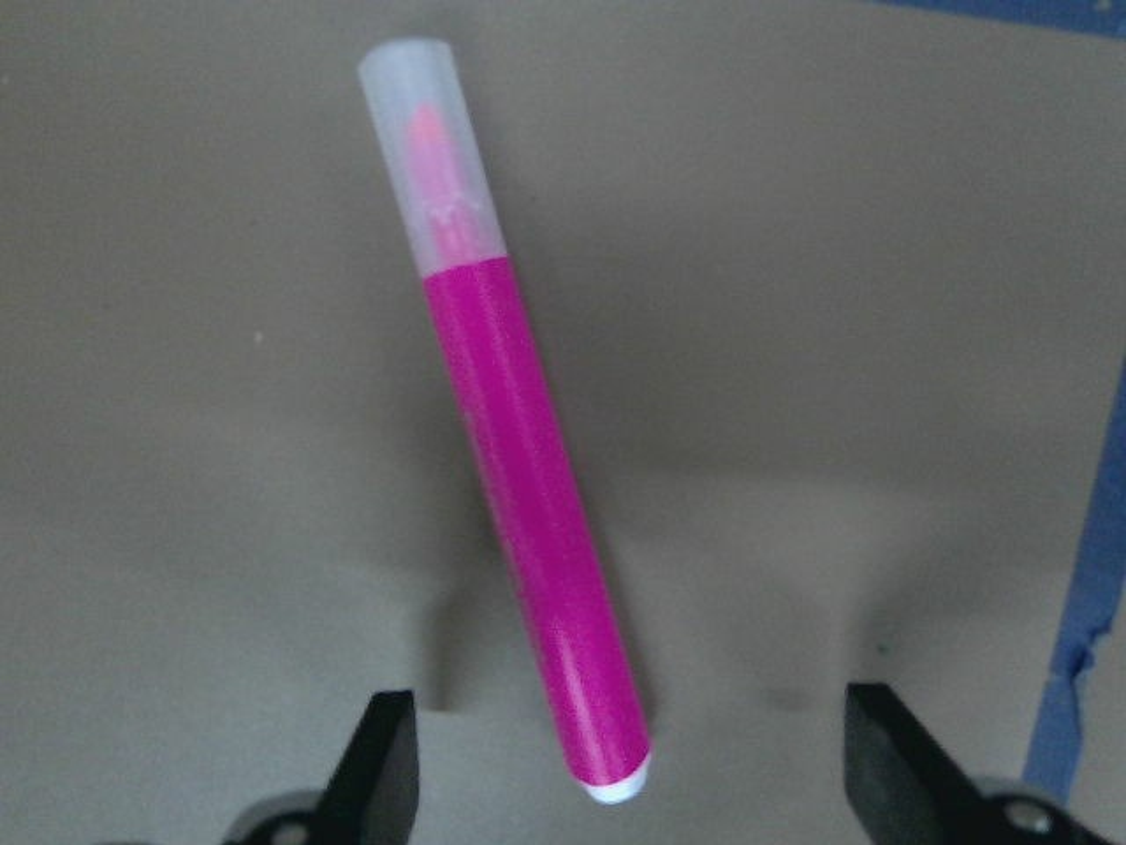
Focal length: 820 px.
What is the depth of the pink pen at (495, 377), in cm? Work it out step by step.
Actual span ≈ 13.6 cm
Edges: (398, 42), (618, 801)
Span in pixels = √((618 - 398)² + (801 - 42)²) = 790 px
Distance = focal length · actual span / span in pixels = 820 · 13.6 / 790 = 14.1 cm
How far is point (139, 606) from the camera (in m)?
0.156
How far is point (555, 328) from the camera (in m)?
0.147
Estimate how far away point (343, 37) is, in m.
0.141
